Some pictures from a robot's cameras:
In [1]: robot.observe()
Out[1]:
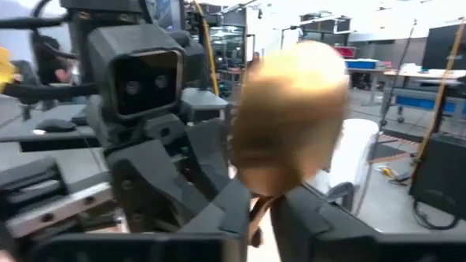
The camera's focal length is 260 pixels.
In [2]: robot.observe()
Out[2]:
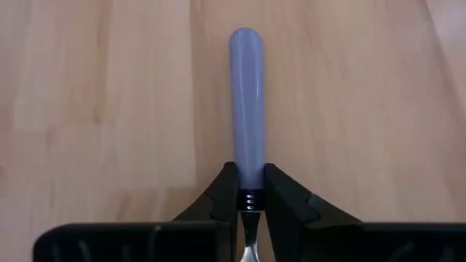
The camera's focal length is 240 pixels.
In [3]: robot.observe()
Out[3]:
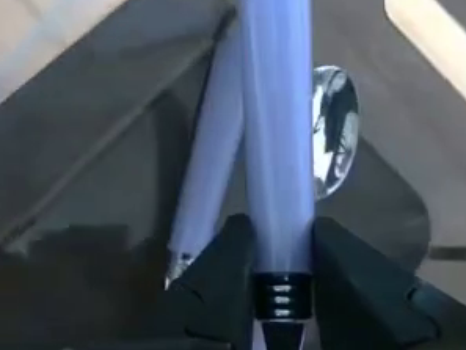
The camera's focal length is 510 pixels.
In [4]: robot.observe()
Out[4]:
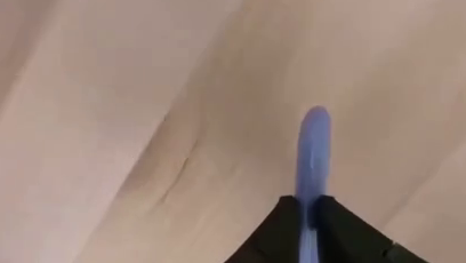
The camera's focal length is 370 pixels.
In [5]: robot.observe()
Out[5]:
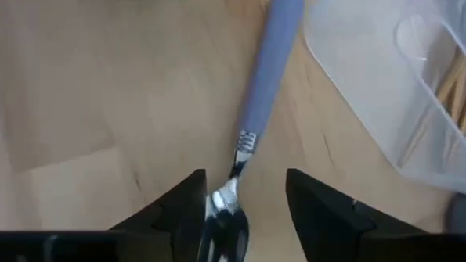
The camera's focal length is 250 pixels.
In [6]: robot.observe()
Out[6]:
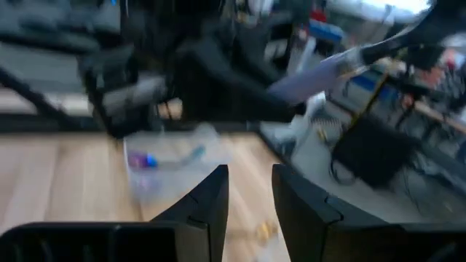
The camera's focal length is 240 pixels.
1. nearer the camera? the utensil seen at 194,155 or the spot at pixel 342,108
Should be the utensil seen at 194,155.
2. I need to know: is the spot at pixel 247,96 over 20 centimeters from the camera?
no
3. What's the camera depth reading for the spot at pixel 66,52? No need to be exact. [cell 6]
Roughly 84 centimeters from the viewpoint.
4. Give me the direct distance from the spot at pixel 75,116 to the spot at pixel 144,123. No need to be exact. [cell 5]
approx 3 centimeters
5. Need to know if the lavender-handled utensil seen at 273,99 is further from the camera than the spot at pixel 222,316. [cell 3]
yes
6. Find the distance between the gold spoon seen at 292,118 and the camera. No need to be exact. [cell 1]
Around 6 centimeters.
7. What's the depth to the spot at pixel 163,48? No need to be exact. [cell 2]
About 12 centimeters from the camera.
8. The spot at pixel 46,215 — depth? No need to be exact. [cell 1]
It's about 14 centimeters away.
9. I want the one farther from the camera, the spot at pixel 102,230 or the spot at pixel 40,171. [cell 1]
The spot at pixel 102,230 is farther.
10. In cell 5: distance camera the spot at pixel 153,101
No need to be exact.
Its depth is about 13 centimeters.
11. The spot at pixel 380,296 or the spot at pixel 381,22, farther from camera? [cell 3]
The more distant is the spot at pixel 381,22.
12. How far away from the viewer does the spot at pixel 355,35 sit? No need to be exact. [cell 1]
It's about 513 centimeters away.
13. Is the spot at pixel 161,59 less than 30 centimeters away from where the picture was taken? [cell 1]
yes
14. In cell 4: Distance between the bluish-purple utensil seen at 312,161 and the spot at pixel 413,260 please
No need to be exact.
~6 centimeters
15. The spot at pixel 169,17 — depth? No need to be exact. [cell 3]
I'd estimate 19 centimeters.
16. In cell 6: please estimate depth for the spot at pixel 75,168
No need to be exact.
Maybe 44 centimeters.
